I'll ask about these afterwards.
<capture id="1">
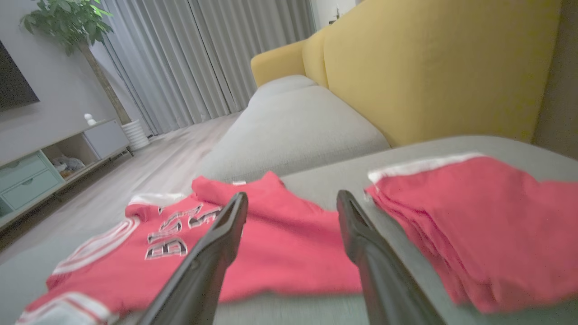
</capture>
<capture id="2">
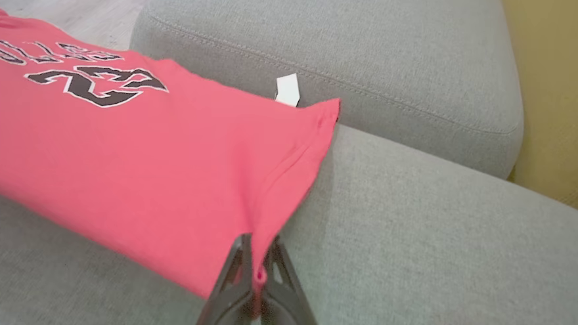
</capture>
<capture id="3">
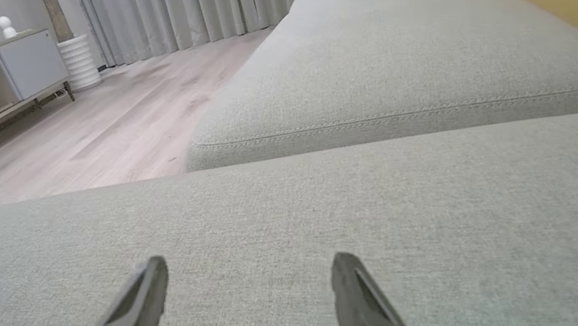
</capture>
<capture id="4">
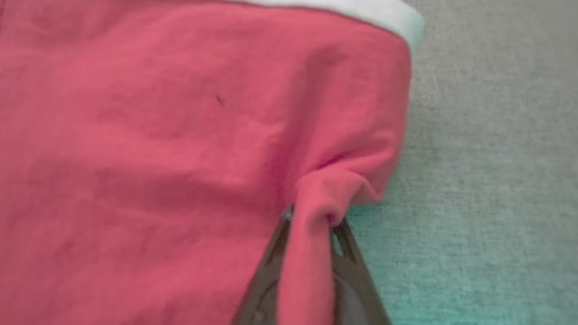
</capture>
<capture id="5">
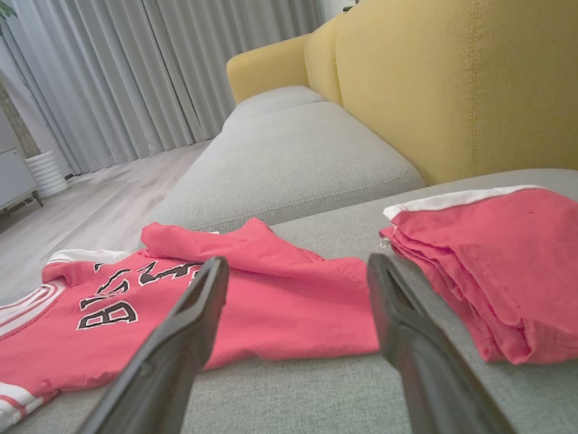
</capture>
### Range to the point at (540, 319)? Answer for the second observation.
216 millimeters

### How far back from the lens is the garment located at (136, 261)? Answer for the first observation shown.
286 millimeters

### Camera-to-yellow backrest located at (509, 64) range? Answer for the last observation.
494 millimeters

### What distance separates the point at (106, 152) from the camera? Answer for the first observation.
2335 millimeters

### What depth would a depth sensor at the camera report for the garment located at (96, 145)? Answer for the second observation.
180 millimeters

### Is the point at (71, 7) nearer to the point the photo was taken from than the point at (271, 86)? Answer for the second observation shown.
no

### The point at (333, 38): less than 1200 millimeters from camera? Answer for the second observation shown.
yes

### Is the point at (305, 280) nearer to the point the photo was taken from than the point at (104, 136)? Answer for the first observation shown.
yes

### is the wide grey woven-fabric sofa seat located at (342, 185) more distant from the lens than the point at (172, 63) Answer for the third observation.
no

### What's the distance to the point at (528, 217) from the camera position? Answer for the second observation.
298 millimeters

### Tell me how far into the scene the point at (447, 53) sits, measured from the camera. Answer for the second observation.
506 millimeters

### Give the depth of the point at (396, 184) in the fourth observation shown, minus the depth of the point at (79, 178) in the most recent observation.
-3325 millimeters

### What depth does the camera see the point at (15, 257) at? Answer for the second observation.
158 millimeters

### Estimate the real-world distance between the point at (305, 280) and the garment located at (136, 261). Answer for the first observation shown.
235 millimeters

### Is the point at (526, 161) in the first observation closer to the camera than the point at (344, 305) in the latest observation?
no

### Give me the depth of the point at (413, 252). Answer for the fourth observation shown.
101 millimeters

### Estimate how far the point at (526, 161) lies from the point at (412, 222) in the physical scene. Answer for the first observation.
256 millimeters

